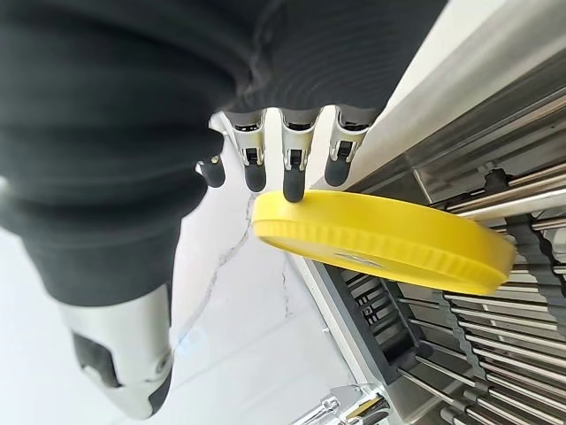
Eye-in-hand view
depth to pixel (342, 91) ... 80 millimetres.
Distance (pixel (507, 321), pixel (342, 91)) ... 301 millimetres.
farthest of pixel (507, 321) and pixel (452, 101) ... Pixel (507, 321).
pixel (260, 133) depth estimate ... 141 millimetres.
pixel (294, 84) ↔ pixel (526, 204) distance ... 133 millimetres.
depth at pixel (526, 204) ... 134 millimetres.
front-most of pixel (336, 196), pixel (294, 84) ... Pixel (294, 84).
